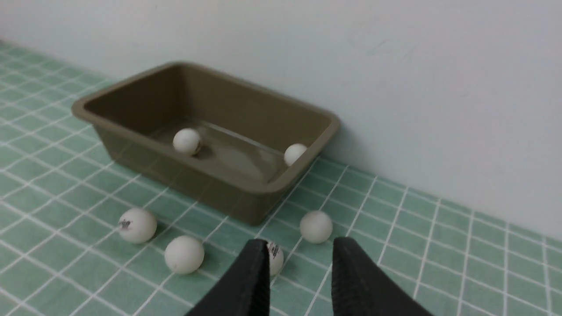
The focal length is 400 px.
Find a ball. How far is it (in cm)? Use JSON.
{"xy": [276, 258], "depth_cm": 42.8}
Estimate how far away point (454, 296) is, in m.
0.453
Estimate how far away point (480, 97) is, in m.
0.502
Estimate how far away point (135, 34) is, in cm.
69.7
